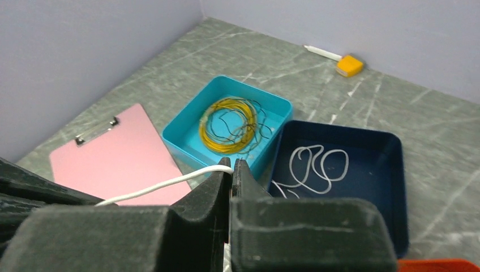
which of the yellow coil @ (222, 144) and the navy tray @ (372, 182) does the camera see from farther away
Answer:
yellow coil
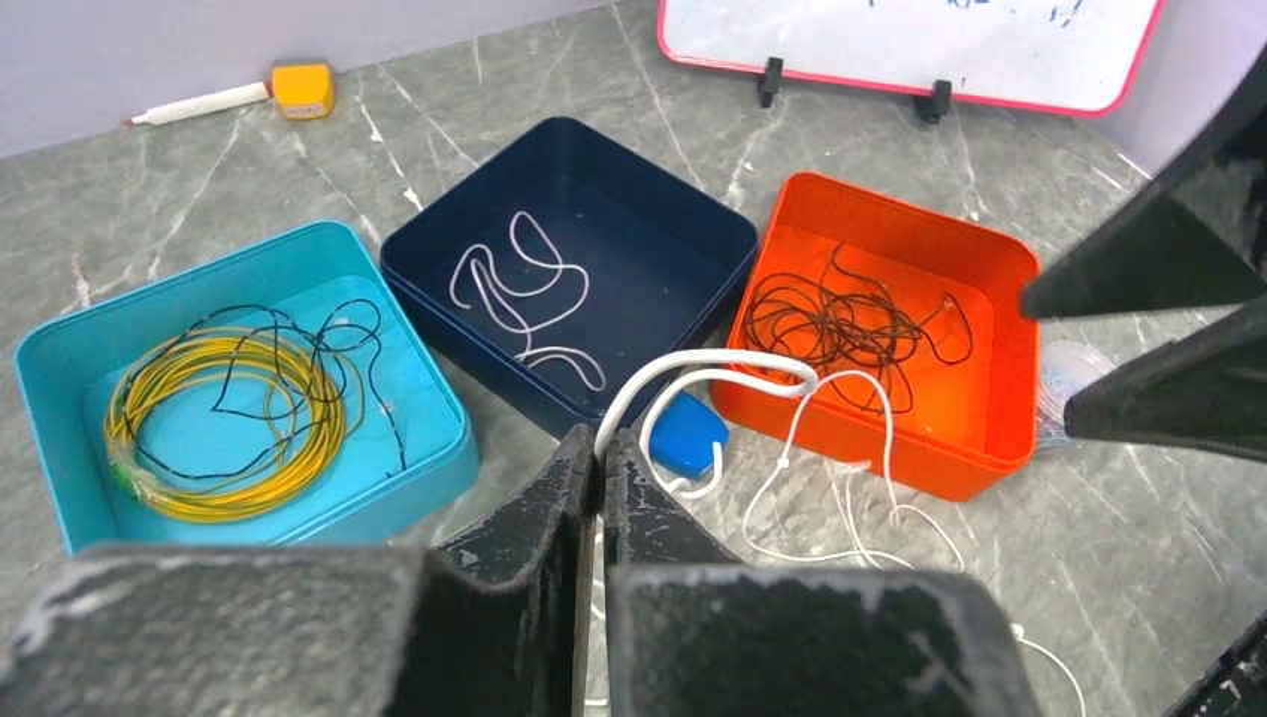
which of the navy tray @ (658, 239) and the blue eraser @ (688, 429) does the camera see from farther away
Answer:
navy tray
